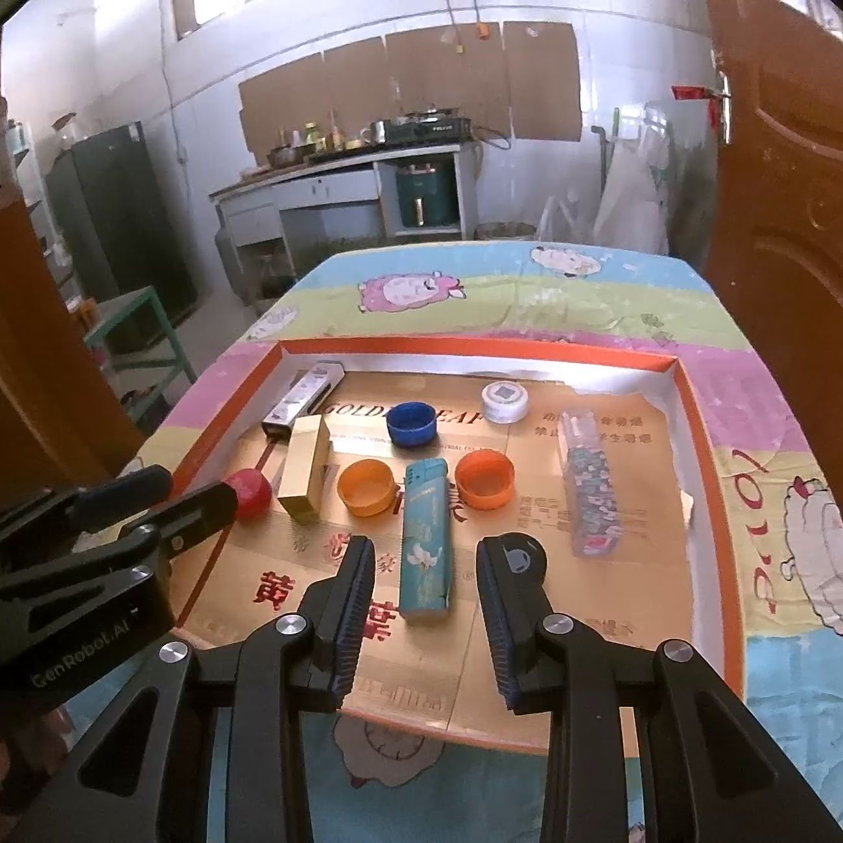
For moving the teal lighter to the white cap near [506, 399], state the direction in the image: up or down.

up

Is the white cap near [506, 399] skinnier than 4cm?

yes

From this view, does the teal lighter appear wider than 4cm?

no

